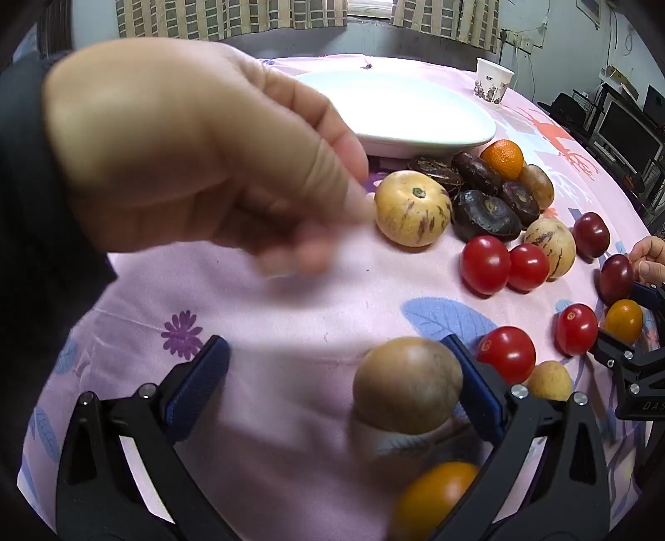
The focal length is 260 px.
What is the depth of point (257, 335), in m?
0.114
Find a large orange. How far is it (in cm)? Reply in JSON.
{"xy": [504, 156], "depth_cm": 16.2}
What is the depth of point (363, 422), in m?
0.091
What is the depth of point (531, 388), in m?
0.083
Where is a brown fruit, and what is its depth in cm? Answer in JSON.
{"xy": [414, 209], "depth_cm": 12.5}
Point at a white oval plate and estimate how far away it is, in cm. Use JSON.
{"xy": [398, 117], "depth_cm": 24.7}
